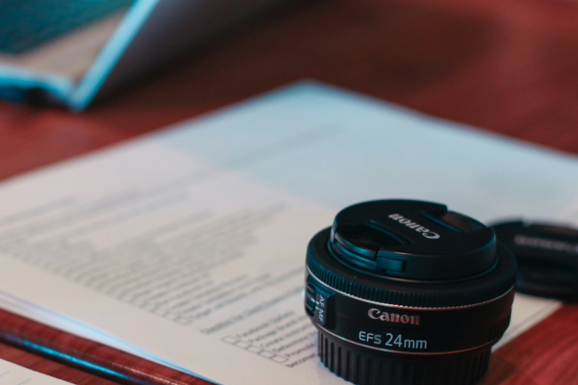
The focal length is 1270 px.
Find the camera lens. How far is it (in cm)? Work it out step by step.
Pixel: (408, 295)
Edge pixels: (306, 276), (508, 317)
Apparent span = √((508 - 306)² + (317 - 276)²) = 206 px
Actual span ≈ 6.3 cm
Depth = focal length · actual span / apparent span = 1270 · 6.3 / 206 = 38.8 cm
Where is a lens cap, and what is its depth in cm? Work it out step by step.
Pixel: (412, 241)
Edge pixels: (332, 232), (495, 250)
Apparent span = √((495 - 332)² + (250 - 232)²) = 164 px
Actual span ≈ 5.1 cm
Depth = focal length · actual span / apparent span = 1270 · 5.1 / 164 = 39.5 cm
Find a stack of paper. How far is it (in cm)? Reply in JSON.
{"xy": [216, 232], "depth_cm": 51.9}
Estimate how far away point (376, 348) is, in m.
0.39
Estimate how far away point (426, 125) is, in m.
0.65
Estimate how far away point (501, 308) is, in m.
0.39
